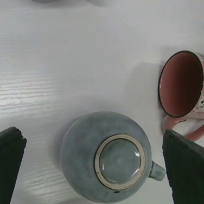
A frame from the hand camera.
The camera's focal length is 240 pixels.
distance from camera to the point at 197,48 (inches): 14.9
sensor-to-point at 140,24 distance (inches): 13.4
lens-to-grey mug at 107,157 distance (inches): 8.6
